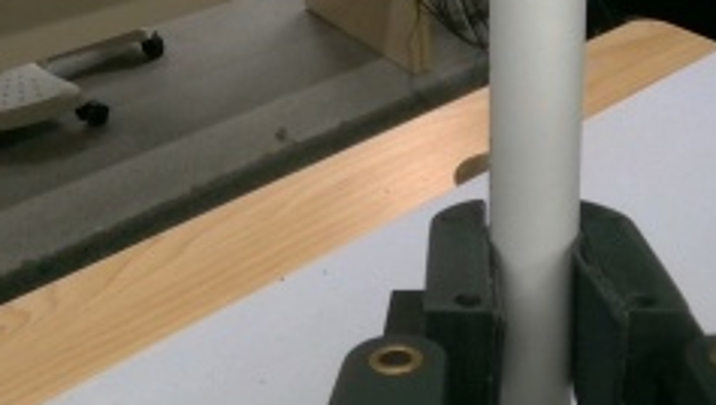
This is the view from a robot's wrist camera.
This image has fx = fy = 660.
Question: I'd like the distance from the camera to the white tube at (536, 207).
Answer: approx. 86 mm

Question: Distance of the point at (499, 252) from camera < 50 mm?
Answer: nope

Question: the point at (40, 258) vs the point at (469, 80), which is further away
Answer: the point at (469, 80)

Question: Quick one: depth of the point at (409, 158)?
Answer: approx. 419 mm

Question: Which is closer: the point at (86, 237), the point at (684, 400)?
Answer: the point at (684, 400)

